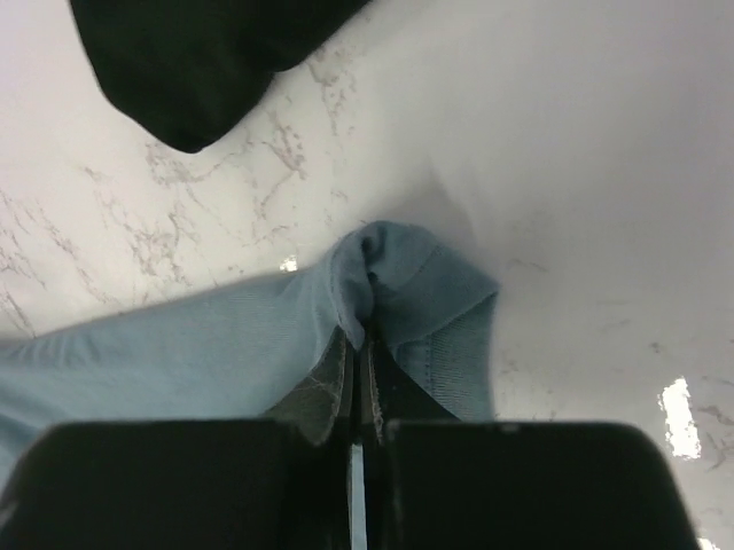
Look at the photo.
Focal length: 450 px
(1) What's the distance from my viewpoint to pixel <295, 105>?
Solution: Estimated at 14.6 cm.
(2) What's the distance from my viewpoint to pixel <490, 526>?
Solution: Estimated at 2.9 cm.
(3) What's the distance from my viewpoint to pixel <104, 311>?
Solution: Estimated at 24.3 cm.
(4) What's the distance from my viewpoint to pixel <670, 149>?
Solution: Estimated at 10.1 cm.
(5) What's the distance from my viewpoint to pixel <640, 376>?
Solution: Estimated at 11.9 cm.
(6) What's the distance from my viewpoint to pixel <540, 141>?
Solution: Estimated at 11.4 cm.
